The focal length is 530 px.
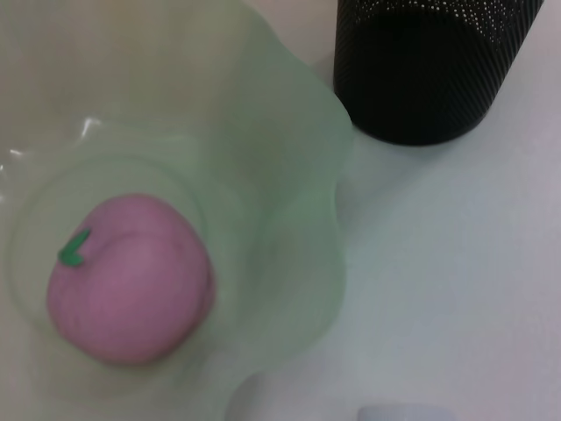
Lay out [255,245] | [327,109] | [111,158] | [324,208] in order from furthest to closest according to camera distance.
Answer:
[111,158] → [255,245] → [327,109] → [324,208]

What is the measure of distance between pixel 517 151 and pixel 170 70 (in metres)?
0.167

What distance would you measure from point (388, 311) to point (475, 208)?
63 millimetres

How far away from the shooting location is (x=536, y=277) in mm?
226

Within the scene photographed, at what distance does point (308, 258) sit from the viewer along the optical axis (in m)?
0.188

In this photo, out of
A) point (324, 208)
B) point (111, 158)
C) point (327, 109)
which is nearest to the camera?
point (324, 208)

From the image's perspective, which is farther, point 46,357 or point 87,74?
point 87,74

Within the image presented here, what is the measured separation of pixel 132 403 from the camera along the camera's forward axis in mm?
216

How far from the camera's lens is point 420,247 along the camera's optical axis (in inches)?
9.24

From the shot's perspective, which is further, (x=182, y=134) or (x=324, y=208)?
(x=182, y=134)

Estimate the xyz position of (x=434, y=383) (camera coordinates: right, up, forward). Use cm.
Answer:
(6.3, -6.7, 21.1)

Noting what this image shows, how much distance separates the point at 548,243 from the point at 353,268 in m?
0.084

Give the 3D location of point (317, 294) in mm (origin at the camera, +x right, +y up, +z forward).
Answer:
(15, -27, 180)

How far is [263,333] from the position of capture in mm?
193

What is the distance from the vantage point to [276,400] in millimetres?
213

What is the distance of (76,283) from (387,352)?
123 millimetres

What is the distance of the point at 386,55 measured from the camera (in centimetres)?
21.2

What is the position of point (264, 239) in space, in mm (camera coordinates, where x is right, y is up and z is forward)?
(-4, -11, 223)

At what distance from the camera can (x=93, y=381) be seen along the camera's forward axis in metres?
0.221

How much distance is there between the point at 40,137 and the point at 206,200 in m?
0.089

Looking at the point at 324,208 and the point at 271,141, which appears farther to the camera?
the point at 271,141

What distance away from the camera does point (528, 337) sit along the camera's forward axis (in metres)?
0.216

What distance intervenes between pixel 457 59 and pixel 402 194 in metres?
0.065
